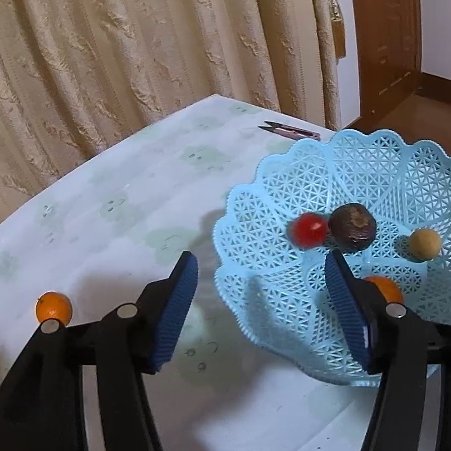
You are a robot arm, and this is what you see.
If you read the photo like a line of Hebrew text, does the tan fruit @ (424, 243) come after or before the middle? before
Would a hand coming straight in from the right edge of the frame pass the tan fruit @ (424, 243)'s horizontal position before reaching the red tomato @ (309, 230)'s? yes
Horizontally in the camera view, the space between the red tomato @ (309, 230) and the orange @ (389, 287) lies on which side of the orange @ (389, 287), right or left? left
